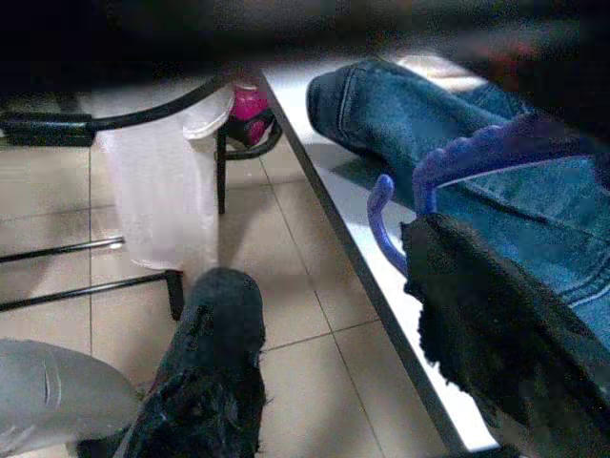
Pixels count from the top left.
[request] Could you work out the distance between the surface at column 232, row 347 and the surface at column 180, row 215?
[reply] 28.6 in.
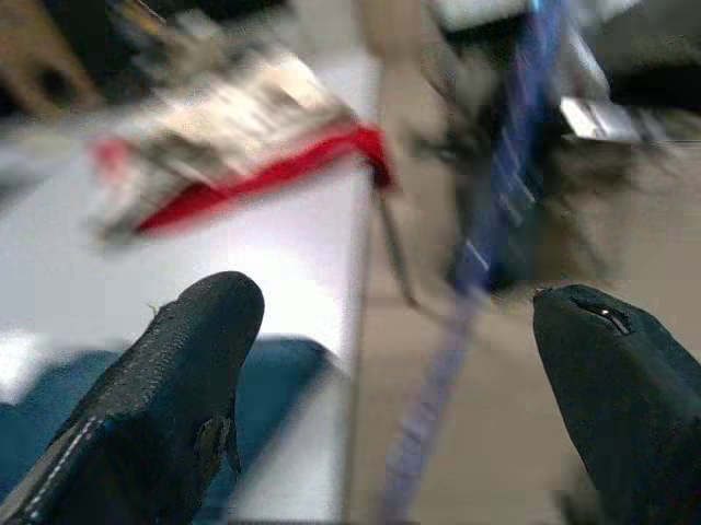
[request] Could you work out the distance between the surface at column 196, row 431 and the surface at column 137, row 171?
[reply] 24.0 in.
